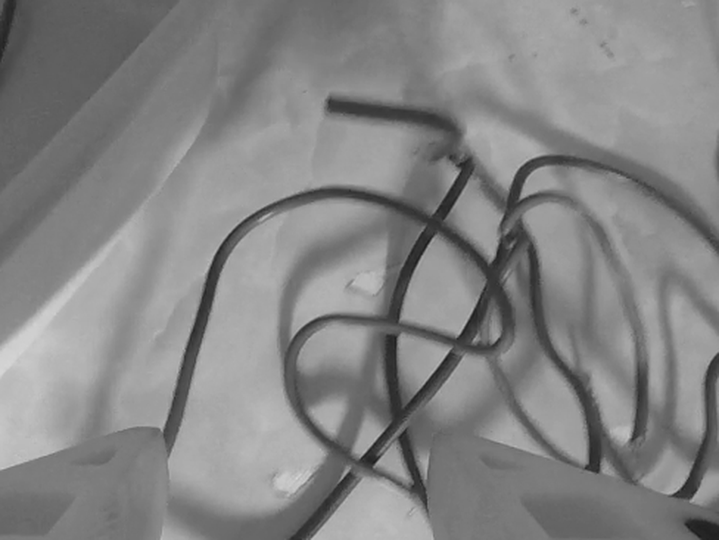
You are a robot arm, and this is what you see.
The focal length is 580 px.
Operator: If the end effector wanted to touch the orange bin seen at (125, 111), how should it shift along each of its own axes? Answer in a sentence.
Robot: Go 2.6 centimeters left, 5.2 centimeters up and 1.7 centimeters forward.
